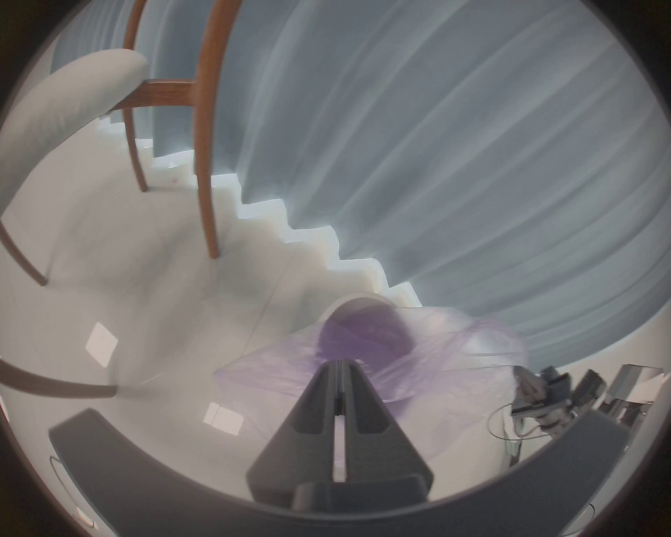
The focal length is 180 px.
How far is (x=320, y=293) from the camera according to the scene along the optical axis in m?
0.536

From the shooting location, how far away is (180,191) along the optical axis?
1.408 feet

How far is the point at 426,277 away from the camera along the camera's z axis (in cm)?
65.1

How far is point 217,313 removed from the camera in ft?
1.223

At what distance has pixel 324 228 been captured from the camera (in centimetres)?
66.0

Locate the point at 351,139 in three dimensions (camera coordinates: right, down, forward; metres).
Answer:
(0.032, -0.247, 0.300)

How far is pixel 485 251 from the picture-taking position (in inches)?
18.41

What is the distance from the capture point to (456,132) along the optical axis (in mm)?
264

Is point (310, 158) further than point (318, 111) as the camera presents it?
Yes

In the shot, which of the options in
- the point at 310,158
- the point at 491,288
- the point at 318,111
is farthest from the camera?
the point at 491,288

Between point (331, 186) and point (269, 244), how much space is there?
250mm

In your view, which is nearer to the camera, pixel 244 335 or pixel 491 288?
pixel 244 335

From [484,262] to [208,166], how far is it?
732mm

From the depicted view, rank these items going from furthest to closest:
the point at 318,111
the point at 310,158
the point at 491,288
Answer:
the point at 491,288, the point at 310,158, the point at 318,111

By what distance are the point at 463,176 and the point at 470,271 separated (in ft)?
1.132

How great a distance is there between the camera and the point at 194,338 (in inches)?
12.75

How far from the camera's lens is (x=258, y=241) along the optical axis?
0.504 meters

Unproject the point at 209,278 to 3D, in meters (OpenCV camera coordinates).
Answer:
(-0.312, 0.024, 0.393)

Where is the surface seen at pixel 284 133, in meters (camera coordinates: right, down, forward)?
(-0.117, -0.313, 0.348)

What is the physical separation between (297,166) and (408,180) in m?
0.299

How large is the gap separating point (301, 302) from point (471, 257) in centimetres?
56.1

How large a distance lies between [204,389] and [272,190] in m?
0.550

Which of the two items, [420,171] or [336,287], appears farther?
[336,287]
